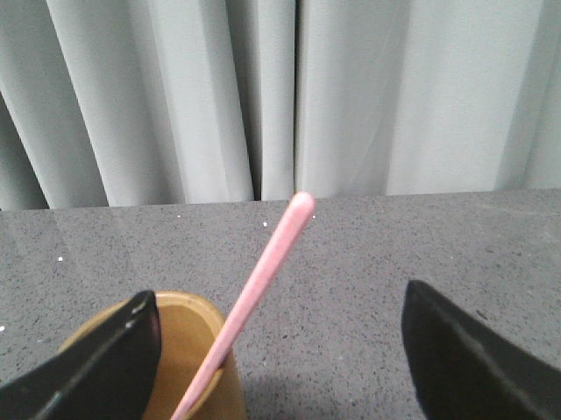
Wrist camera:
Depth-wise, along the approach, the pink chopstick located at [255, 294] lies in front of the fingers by 3.9 cm.
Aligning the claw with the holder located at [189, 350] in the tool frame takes 5.2 cm to the left and 9.0 cm down.
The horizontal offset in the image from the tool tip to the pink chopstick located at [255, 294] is 1.2 cm to the left.
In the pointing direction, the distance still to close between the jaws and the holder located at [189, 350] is 9.6 cm.
